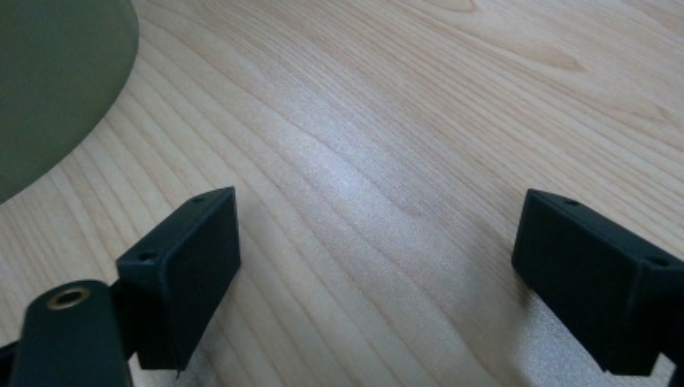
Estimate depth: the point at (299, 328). About 0.093 m.
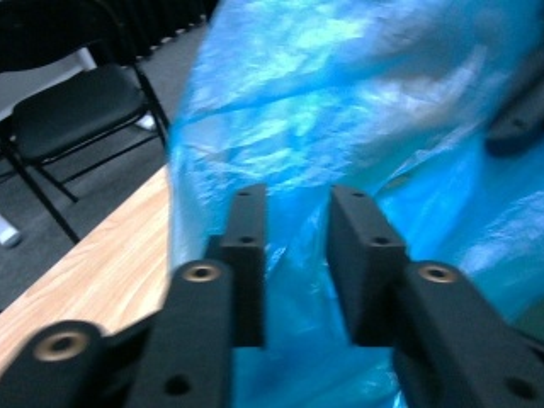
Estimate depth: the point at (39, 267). About 1.268 m.
